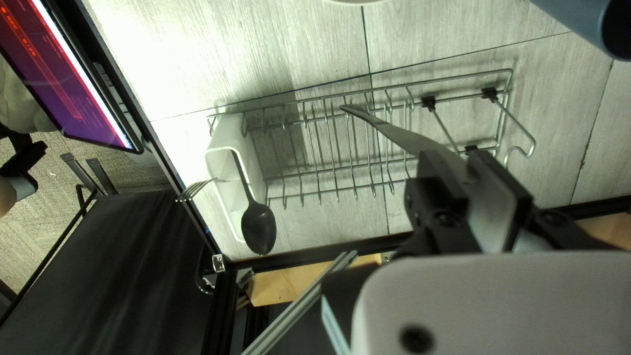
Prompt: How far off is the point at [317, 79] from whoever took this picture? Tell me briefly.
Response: The depth is 45.8 cm.

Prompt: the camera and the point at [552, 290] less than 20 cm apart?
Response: yes

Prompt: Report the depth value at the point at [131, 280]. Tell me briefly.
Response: Estimated at 123.4 cm.

